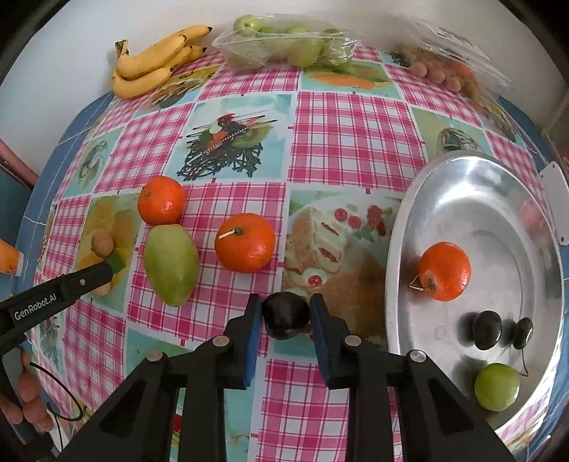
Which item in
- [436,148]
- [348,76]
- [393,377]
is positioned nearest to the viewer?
[393,377]

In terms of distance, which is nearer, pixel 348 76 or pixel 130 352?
pixel 130 352

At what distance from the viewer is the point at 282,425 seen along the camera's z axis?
105 mm

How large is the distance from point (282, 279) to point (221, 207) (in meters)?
0.071

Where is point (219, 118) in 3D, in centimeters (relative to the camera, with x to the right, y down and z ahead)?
(-6.6, -13.0, 19.1)

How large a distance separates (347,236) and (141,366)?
13.4 centimetres

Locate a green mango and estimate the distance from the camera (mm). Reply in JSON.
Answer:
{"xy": [171, 263], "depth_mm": 115}

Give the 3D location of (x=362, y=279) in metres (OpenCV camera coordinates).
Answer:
(0.050, 0.022, 0.131)

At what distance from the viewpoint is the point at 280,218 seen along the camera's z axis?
15.0cm

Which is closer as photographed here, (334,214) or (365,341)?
(365,341)

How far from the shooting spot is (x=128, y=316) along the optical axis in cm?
13.9

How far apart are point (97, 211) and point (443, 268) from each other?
315 mm

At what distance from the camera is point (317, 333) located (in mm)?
92

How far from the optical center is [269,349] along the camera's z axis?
4.87 inches

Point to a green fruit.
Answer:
(497,386)

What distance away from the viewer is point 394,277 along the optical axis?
98 mm

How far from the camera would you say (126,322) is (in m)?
0.137

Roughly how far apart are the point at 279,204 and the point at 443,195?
0.417 ft

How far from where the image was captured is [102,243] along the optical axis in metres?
0.143

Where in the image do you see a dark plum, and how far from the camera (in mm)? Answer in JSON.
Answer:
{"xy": [285, 316], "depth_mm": 110}

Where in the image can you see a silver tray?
[473,185]
